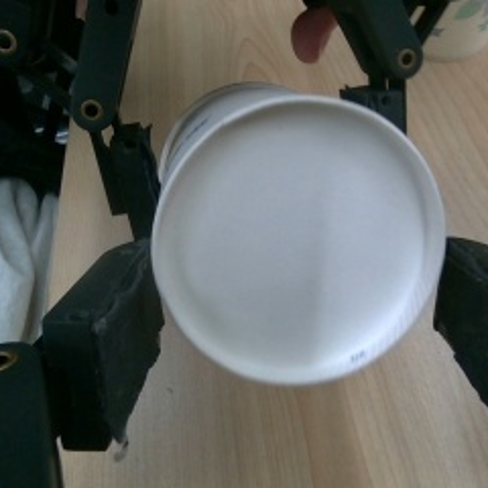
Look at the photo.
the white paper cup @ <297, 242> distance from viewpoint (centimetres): 8
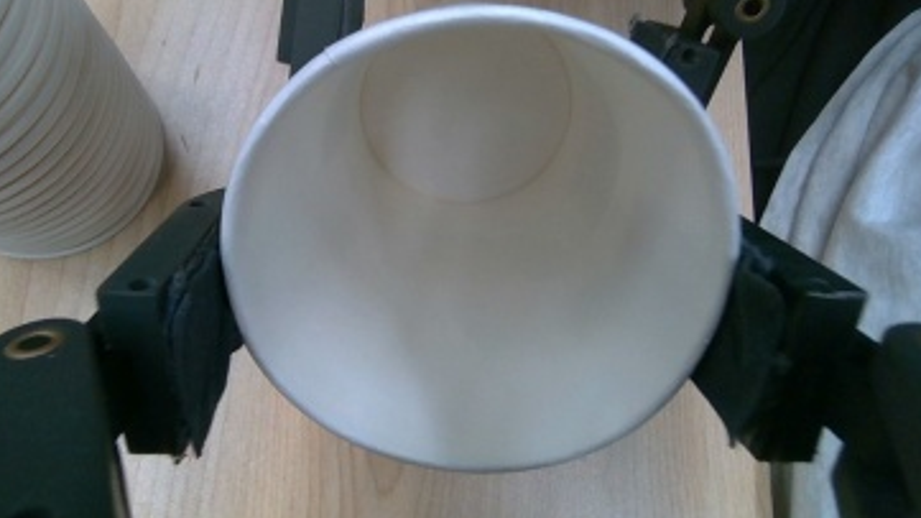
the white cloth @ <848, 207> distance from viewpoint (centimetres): 19
